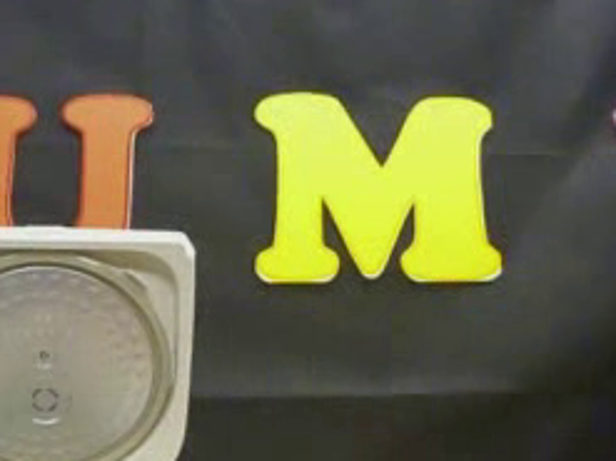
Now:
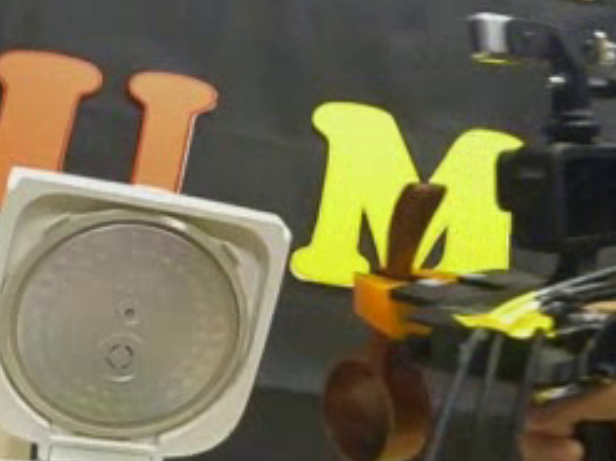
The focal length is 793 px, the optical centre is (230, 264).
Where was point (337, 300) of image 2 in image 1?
[308, 297]
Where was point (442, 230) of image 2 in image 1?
[410, 207]
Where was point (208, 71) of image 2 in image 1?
[140, 85]
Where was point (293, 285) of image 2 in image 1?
[245, 293]
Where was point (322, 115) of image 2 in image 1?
[265, 111]
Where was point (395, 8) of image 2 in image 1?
out of view
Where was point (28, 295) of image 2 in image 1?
out of view
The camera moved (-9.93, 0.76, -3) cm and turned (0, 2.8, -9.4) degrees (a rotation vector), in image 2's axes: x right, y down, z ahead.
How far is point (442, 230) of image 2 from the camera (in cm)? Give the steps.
Same point in image 1: (410, 207)
Lens distortion: too large to triangulate
Depth by eye ≈ 112.3 cm
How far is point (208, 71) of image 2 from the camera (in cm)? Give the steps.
Same point in image 1: (140, 85)
Lens distortion: too large to triangulate
Depth by eye ≈ 110.5 cm
